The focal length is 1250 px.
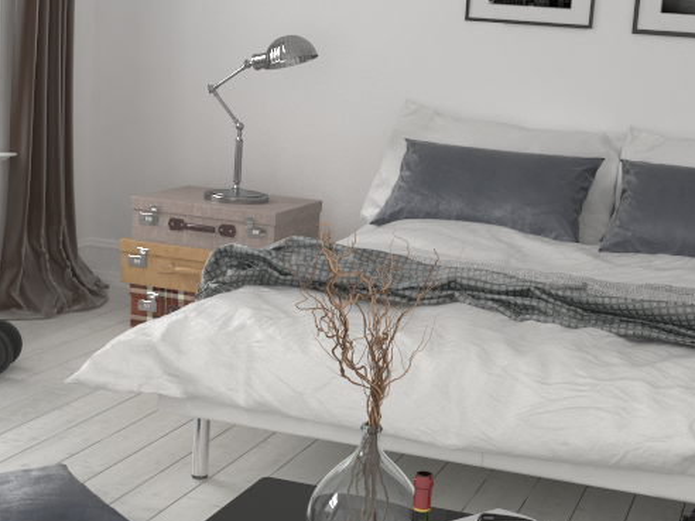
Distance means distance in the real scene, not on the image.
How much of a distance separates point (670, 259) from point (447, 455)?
164 centimetres

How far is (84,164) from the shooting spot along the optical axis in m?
6.02

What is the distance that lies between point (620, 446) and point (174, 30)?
11.6ft

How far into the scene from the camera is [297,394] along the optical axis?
3247 mm

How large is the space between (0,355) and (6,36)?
157 centimetres

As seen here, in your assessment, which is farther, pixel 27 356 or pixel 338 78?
pixel 338 78

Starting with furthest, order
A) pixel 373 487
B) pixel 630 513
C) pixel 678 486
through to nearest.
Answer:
pixel 630 513, pixel 678 486, pixel 373 487

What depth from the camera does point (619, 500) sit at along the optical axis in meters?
3.60

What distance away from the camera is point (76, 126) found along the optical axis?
233 inches

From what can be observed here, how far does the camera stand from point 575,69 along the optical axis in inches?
205

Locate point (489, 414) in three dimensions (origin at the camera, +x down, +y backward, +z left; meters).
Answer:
(0.38, -3.09, -0.35)

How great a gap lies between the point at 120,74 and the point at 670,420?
374 cm

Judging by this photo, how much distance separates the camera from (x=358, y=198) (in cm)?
563

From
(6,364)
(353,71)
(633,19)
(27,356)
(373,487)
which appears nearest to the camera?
(373,487)

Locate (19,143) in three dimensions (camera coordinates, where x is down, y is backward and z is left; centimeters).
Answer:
(-49, -536, 138)

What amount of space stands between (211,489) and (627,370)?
1.21 metres

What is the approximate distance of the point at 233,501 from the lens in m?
2.58

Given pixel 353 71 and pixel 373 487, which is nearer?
pixel 373 487

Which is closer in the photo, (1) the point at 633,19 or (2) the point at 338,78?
(1) the point at 633,19

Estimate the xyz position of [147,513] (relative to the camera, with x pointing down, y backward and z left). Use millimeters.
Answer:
(664, -3310, 523)

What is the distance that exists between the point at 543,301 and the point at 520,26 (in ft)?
6.88

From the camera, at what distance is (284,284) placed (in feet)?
12.2

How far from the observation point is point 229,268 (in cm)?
377
